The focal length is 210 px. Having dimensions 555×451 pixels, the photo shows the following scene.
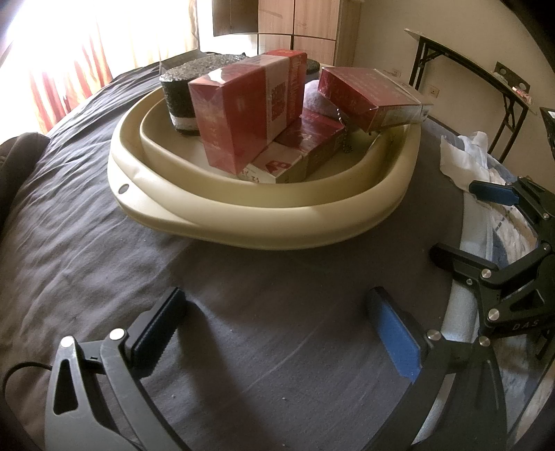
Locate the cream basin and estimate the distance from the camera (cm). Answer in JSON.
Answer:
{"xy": [264, 222], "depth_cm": 8.0}

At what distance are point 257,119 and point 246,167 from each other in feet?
0.100

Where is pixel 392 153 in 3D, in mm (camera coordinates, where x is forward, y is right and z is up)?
(120, 80, 48)

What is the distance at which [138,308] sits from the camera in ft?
0.329

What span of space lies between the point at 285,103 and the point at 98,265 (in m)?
0.176

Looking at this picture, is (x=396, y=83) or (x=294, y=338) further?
(x=396, y=83)

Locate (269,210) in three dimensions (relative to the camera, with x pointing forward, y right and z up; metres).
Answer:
(0.082, -0.002, 0.005)

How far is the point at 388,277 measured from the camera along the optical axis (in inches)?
4.56

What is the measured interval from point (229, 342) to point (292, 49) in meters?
1.922

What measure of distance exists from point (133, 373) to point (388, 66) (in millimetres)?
2139

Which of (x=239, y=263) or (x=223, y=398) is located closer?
(x=223, y=398)

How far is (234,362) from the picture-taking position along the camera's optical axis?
9.0cm

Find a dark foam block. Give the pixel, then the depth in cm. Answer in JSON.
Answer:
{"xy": [184, 101], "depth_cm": 11.9}

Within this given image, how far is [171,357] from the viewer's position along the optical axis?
0.088 m

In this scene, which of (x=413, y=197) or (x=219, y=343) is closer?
(x=219, y=343)

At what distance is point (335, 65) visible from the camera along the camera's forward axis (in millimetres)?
1247

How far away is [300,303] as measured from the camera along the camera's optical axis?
4.28 inches

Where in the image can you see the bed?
(87, 243)

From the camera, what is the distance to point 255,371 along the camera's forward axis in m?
0.088

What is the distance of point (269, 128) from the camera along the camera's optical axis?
126mm
